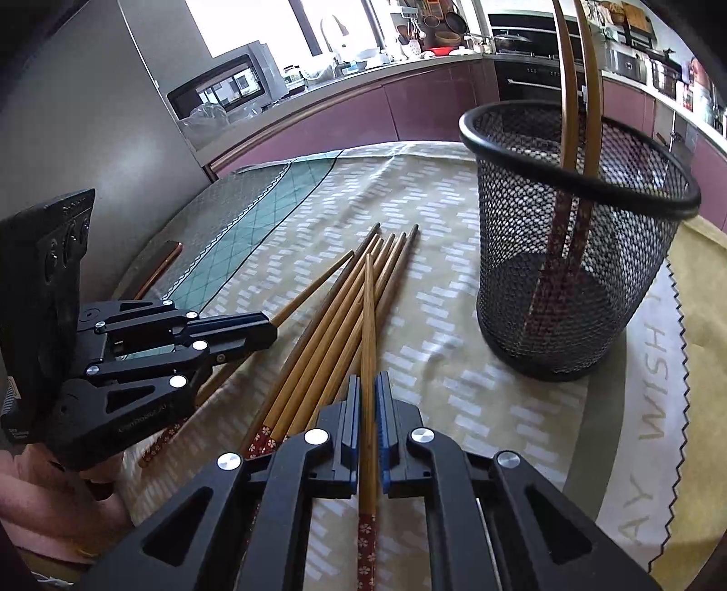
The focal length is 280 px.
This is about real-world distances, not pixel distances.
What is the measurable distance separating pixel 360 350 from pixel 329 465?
3.03 inches

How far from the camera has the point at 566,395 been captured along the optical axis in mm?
100

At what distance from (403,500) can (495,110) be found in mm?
166

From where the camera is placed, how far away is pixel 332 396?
0.426ft

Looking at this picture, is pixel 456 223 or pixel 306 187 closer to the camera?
pixel 456 223

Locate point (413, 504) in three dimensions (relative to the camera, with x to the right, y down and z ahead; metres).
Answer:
(0.020, 0.078, 0.095)

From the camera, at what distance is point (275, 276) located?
0.693 feet

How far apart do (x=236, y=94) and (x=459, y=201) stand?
82.6cm

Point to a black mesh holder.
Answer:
(572,254)

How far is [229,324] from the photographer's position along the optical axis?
0.494ft

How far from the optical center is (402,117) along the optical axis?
3.101 feet

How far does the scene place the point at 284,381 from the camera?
0.143m

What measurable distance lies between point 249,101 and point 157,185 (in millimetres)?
485

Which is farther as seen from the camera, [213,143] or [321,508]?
[213,143]

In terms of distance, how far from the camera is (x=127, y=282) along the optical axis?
32.1 centimetres

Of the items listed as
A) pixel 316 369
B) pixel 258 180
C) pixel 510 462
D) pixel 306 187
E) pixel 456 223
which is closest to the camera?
pixel 510 462

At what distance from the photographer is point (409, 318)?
0.152 metres

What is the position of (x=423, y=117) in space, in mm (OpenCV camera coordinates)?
(272, -933, 1055)
